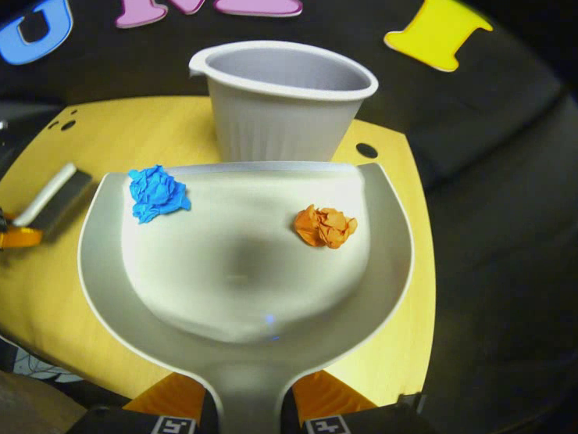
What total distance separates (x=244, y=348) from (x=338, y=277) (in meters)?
0.08

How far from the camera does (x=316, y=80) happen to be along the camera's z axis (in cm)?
26.5

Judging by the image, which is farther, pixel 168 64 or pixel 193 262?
pixel 168 64

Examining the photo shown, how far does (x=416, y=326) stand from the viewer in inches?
9.24

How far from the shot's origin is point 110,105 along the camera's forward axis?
1.346ft

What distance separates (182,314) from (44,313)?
22.3cm

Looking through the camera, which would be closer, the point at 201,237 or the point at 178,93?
the point at 201,237

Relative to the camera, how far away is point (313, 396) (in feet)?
0.26

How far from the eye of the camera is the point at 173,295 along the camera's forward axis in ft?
0.47

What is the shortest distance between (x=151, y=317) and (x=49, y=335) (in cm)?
19.5

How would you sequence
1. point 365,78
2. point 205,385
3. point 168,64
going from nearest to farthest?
point 205,385, point 365,78, point 168,64

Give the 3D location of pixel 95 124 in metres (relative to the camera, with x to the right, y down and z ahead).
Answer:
(-0.380, -0.237, 0.367)

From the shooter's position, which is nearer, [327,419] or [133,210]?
[327,419]

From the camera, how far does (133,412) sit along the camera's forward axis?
0.157 feet

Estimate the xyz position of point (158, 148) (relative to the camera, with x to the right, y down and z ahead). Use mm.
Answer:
(-192, -126, 332)

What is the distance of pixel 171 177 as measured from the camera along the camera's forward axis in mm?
170

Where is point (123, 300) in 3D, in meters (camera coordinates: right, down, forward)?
(-0.102, 0.057, 0.122)

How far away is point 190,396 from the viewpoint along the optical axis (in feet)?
0.24

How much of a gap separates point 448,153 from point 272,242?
1.297 feet

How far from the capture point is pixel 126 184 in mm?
168

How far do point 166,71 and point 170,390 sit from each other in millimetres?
537

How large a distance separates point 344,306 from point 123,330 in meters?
0.13

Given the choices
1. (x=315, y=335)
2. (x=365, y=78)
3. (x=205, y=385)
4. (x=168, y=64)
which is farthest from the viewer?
(x=168, y=64)
